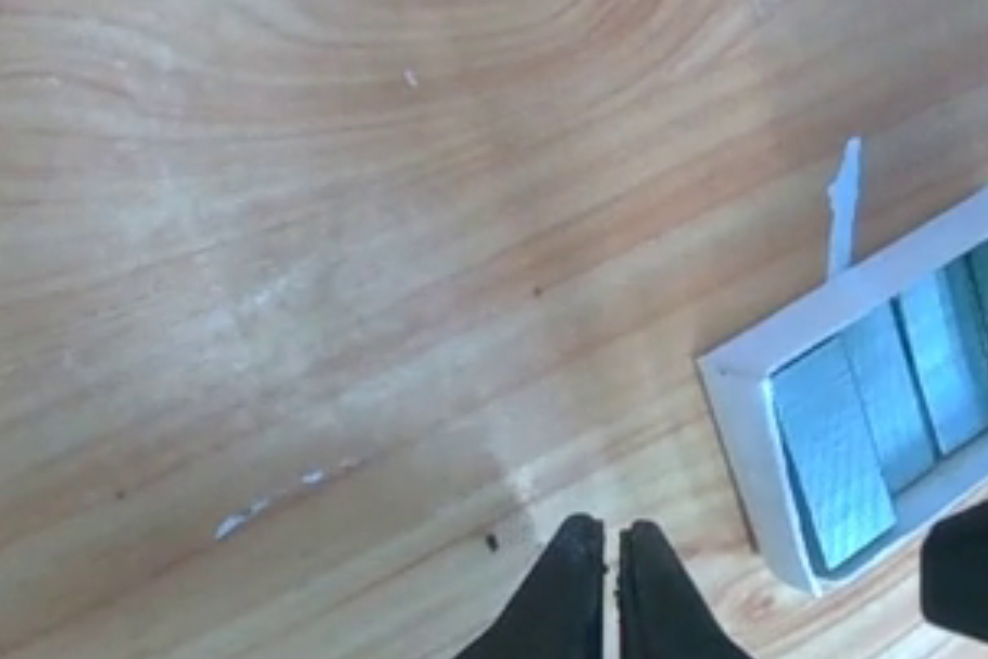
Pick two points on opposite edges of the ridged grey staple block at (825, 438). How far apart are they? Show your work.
True size ≈ 2.5 cm
Opposite edges: (801, 359), (860, 549)
Size in the image = √((860 - 801)² + (549 - 359)²) = 199 px
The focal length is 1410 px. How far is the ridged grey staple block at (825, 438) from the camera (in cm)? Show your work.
Depth = focal length · true size / size in the image = 1410 · 2.5 / 199 = 17.7 cm
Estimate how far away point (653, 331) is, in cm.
16.8
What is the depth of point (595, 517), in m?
0.162
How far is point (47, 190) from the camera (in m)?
0.131
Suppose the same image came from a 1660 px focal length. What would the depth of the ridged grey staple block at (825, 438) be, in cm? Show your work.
Depth = focal length · true size / size in the image = 1660 · 2.5 / 199 = 20.9 cm
